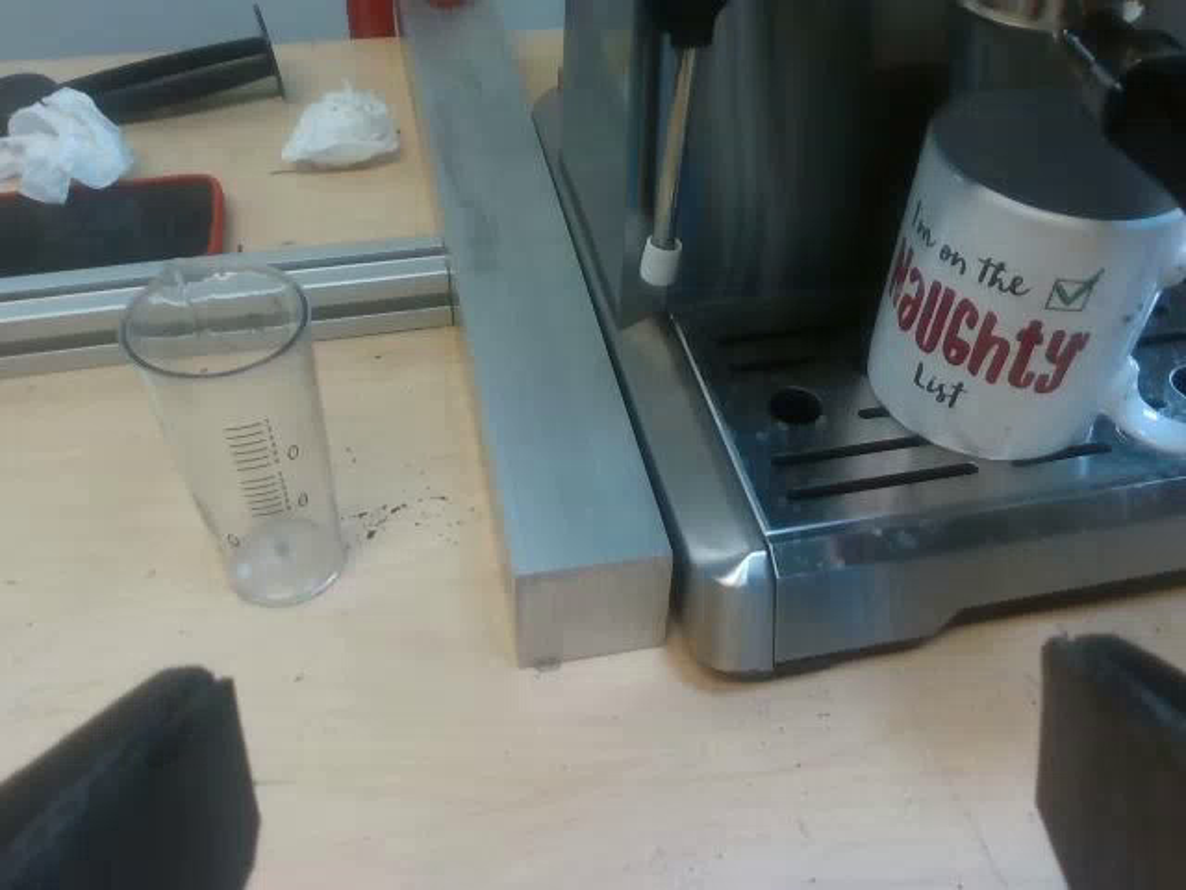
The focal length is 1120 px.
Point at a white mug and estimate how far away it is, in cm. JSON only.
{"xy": [1040, 249], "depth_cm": 31.1}
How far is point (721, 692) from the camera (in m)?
0.373
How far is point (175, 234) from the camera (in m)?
0.516
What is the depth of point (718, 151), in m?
0.375
